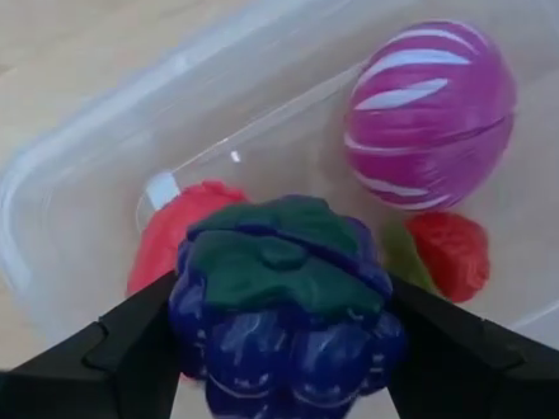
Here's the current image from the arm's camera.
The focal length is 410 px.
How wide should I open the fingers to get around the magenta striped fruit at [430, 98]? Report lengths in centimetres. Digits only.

4.7

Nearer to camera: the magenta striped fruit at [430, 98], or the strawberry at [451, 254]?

magenta striped fruit

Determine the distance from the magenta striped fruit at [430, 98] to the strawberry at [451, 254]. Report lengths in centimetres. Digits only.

5.0

